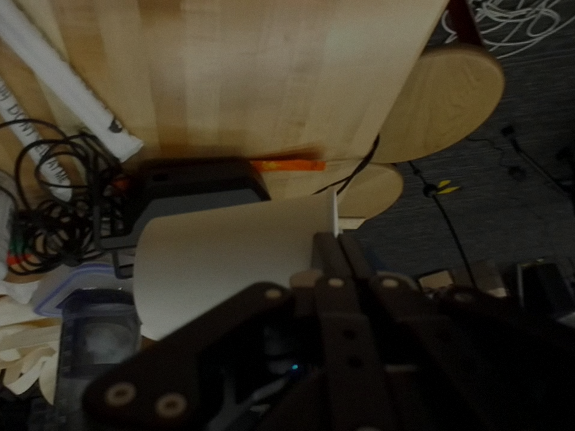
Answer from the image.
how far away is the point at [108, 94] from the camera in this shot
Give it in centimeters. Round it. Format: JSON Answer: {"value_cm": 33}
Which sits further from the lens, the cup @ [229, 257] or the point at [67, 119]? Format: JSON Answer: {"value": "point at [67, 119]"}
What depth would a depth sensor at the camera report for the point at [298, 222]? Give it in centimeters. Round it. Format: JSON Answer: {"value_cm": 17}
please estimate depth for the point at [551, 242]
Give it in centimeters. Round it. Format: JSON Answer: {"value_cm": 342}
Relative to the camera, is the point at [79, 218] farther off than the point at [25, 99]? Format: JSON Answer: {"value": true}
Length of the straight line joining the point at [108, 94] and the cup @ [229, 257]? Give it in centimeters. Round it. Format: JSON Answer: {"value_cm": 22}
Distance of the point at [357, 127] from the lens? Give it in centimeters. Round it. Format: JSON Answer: {"value_cm": 41}
